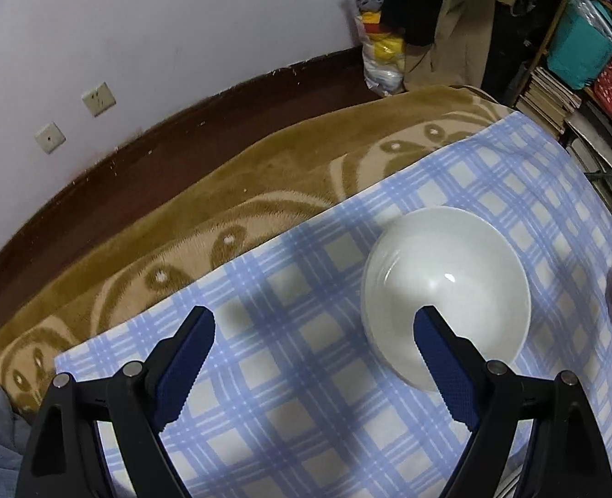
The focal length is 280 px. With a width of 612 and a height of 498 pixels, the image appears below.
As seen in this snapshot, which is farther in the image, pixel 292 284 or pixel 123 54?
pixel 123 54

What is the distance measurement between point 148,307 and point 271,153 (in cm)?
28.4

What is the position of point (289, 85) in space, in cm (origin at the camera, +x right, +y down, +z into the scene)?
(-6.6, -60.9, 93.3)

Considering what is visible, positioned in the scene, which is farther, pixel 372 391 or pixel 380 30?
pixel 380 30

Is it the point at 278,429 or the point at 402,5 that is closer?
the point at 278,429

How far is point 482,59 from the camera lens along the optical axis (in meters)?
0.629

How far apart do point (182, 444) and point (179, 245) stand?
0.187 meters

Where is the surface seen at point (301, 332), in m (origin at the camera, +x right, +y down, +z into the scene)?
(-0.004, 0.067, 0.218)

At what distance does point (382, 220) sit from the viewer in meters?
0.259

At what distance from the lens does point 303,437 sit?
0.182m

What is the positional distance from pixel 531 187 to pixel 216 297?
381 millimetres

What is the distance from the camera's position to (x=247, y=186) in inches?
14.77

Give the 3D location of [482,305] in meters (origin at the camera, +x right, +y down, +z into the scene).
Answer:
(0.147, 0.050, 0.202)

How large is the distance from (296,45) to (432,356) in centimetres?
102.7

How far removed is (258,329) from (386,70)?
999 millimetres

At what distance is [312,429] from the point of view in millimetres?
184

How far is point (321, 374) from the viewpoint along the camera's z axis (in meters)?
0.203

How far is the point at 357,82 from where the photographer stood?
3.266ft

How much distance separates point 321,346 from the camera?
213 millimetres

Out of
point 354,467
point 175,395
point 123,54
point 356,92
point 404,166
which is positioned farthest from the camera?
point 356,92

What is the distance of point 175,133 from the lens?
844 millimetres

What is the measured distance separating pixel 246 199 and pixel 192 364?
0.294 meters

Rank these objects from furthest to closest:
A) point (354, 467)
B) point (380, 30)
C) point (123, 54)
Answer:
point (380, 30), point (123, 54), point (354, 467)
